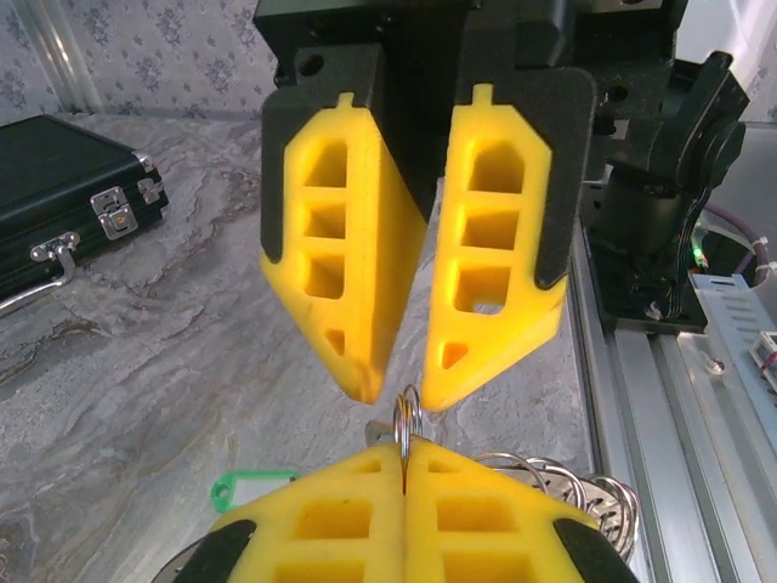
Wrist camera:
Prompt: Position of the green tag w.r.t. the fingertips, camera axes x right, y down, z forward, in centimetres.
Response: (-8.2, 6.7, 15.7)

